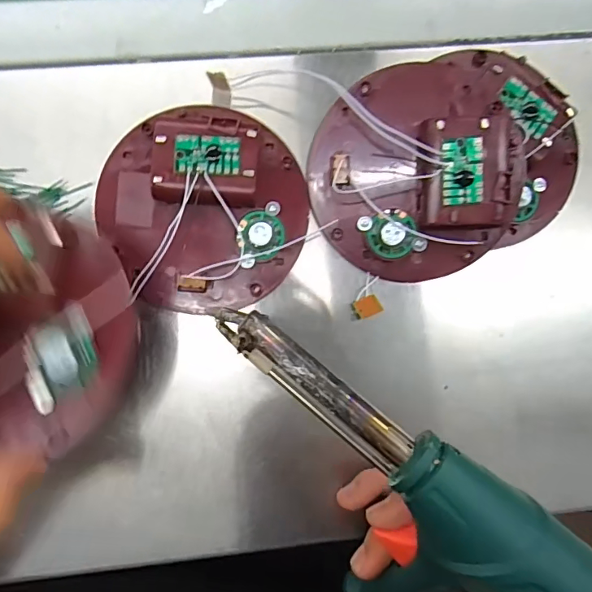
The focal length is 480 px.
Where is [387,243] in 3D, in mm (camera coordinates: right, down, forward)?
(53, -30, 277)

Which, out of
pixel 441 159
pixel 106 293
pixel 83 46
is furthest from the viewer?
pixel 83 46

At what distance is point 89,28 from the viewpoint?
0.29 meters

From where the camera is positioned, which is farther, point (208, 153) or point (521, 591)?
point (208, 153)

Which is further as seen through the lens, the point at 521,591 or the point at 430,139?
the point at 430,139

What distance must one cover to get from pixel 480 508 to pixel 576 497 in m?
0.15

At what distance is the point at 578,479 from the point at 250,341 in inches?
9.10

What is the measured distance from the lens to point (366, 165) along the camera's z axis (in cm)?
28.7

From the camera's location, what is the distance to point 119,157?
0.28 m

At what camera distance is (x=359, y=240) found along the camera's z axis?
11.36 inches

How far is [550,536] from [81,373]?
0.656 ft

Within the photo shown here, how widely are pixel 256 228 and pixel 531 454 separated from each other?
217 millimetres

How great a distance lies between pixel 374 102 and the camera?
0.28 meters

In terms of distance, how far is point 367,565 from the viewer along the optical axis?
0.770 ft

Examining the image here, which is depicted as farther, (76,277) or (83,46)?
(83,46)

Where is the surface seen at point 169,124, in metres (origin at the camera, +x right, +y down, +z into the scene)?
(-0.071, -0.097, 0.271)

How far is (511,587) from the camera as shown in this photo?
16.8cm

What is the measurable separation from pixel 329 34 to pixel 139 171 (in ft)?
0.48

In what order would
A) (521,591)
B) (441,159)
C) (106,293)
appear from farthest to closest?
1. (441,159)
2. (106,293)
3. (521,591)

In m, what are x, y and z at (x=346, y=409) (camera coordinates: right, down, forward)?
(0.020, 0.044, 0.186)

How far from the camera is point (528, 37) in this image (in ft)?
1.01

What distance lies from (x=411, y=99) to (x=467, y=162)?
0.05 metres

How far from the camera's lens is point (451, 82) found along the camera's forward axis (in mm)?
275
